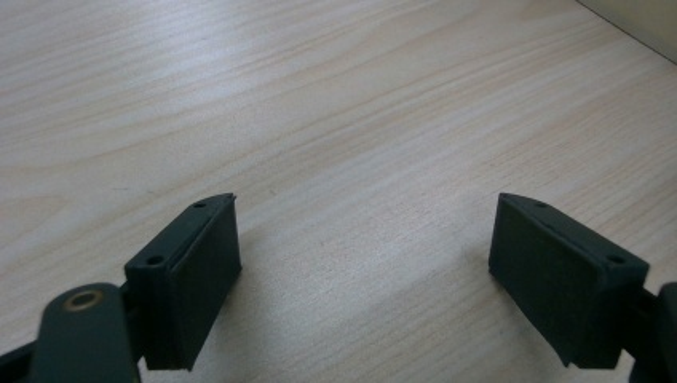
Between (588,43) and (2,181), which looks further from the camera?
(588,43)

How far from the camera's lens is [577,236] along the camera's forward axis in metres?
0.067

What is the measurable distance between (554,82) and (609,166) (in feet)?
0.140

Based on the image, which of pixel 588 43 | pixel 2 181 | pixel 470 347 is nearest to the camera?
pixel 470 347

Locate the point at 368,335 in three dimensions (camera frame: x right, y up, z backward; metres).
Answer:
(0.008, -0.039, -0.094)

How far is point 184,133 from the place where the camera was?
0.418ft

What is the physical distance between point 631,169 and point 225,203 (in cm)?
13.6

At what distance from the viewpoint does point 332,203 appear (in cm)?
11.4

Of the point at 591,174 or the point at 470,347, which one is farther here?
the point at 591,174

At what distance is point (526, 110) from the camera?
0.441 feet

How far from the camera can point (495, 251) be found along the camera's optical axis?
95mm

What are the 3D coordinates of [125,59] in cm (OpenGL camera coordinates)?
(-9.1, 5.6, -14.7)

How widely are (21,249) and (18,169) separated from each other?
3.2 cm

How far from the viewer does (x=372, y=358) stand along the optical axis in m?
0.091

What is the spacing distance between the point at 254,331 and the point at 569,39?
0.178 m

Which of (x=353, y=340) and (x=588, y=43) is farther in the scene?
(x=588, y=43)

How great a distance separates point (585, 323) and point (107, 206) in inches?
5.18

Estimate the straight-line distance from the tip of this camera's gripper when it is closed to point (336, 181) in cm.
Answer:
1.6

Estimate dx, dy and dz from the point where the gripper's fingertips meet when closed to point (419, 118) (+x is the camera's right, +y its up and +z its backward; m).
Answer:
(0.021, 0.035, -0.018)

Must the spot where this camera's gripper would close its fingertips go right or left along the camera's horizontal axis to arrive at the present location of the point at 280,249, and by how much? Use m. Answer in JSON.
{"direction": "left", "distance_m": 0.027}

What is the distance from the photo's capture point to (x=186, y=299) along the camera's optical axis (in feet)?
0.207

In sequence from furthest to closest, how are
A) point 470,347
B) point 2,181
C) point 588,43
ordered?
point 588,43
point 2,181
point 470,347

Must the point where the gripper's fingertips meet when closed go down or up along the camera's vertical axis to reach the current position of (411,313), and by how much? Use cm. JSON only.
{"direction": "down", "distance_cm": 2.7}

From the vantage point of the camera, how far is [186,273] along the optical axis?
0.206 feet

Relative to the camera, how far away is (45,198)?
0.373ft

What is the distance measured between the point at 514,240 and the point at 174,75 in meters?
0.138

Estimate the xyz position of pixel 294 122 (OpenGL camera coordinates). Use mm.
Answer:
(-17, 26, -130)
